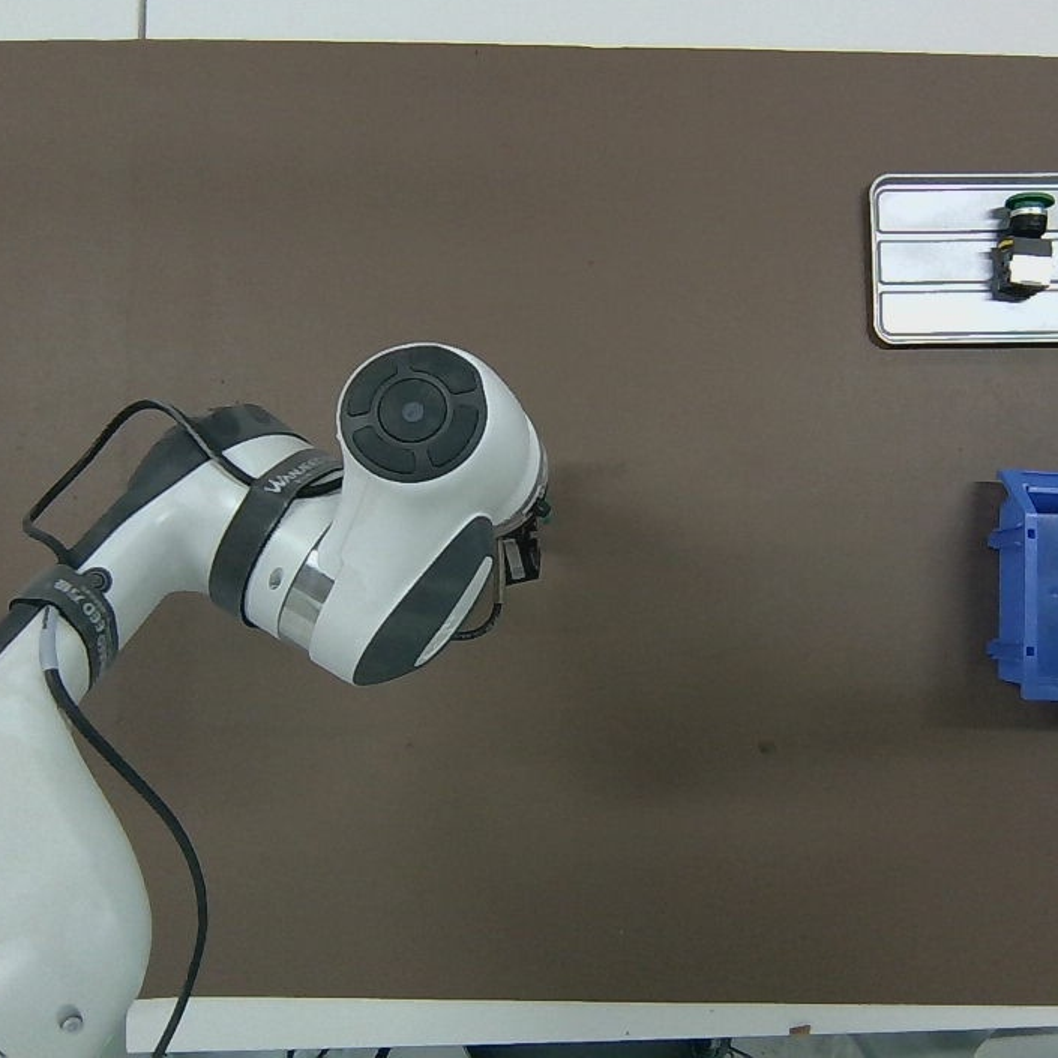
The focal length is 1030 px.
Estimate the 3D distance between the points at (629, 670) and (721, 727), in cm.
8.8
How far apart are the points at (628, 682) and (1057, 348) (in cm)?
45.9
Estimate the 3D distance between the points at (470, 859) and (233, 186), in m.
0.60
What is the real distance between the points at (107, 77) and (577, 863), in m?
0.77
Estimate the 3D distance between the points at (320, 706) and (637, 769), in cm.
26.4
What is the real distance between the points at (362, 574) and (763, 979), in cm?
53.1
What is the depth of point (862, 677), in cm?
84.4
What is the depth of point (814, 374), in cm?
86.7
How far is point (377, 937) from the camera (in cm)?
81.8
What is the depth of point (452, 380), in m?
0.48
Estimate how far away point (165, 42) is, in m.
0.88
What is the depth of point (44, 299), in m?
0.86
